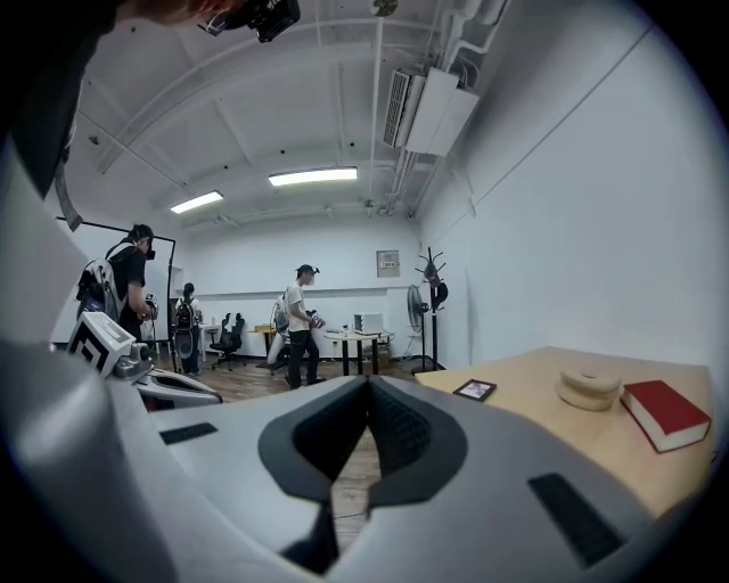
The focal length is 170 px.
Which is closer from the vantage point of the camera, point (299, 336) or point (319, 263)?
point (299, 336)

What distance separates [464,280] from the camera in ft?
6.333

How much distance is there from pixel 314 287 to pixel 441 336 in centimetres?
246.1

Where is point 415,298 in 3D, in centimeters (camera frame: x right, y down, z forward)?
(75.6, 11.2, 268.5)

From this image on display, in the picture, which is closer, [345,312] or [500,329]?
[500,329]

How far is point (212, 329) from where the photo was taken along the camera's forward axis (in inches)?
114.28

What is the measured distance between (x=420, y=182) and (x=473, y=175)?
1307mm

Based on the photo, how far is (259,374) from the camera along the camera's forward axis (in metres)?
2.415

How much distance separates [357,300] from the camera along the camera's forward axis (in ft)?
10.943

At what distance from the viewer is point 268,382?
216.8 cm

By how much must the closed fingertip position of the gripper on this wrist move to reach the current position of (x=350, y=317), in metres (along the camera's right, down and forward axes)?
(-0.338, 0.440, 3.202)

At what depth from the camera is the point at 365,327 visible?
2021 millimetres

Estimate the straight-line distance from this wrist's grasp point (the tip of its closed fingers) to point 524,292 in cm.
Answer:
153.9

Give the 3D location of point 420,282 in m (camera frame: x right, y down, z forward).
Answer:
(1.039, -0.176, 3.278)

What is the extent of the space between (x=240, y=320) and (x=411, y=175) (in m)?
4.267

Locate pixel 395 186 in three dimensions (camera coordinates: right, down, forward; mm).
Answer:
(465, -1767, 2578)

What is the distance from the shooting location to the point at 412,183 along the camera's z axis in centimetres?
264.4

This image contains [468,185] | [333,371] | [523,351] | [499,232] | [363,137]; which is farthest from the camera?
[333,371]

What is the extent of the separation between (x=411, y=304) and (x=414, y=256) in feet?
3.870

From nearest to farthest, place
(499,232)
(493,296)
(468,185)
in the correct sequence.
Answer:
(499,232)
(493,296)
(468,185)

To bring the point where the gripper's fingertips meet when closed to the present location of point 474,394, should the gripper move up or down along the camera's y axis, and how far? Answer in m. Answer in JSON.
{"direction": "down", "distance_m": 0.307}

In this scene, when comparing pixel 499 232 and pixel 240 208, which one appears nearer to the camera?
pixel 499 232

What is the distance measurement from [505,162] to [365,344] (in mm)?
3164

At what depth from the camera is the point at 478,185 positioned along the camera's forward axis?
1.431 m

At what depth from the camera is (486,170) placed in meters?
1.260

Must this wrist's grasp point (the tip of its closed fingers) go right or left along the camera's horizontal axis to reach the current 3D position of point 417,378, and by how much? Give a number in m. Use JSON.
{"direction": "right", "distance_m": 0.238}

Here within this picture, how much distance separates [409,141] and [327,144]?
1.178 meters
